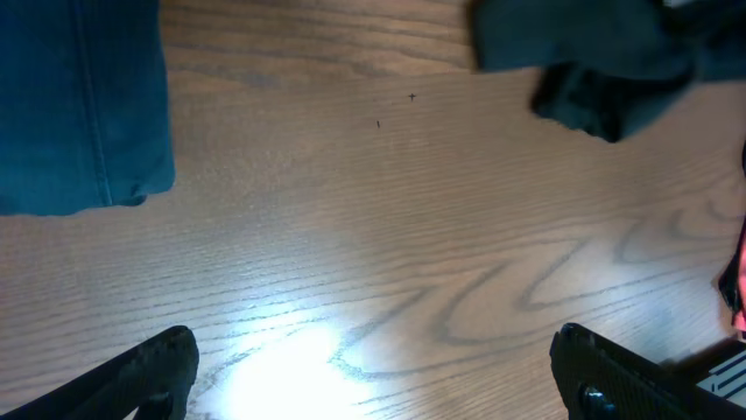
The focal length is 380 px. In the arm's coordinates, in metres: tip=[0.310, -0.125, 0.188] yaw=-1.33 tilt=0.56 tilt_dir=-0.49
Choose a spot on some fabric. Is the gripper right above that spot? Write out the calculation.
Fabric: at (86, 158)
Where the gripper would land: (269, 242)
Gap right in the picture ≈ -0.090 m
Gap up in the picture ≈ 0.052 m
Picture right, in the arm's axes = (cos(yaw), sin(yaw)) = (cos(-1.33), sin(-1.33)) = (0.238, -0.971)
Picture up, in the arm's axes = (-sin(yaw), cos(yaw)) = (0.971, 0.238)
Move = gap right * picture right + gap up * picture up = -0.090 * (0.238, -0.971) + 0.052 * (0.971, 0.238) = (0.029, 0.100) m
New position = tip + move = (0.310, -0.125) + (0.029, 0.100) = (0.339, -0.025) m
Length of the move = sqrt(0.029^2 + 0.100^2) = 0.104 m
Lined up (within 0.02 m)? 0.104 >= 0.02, so no
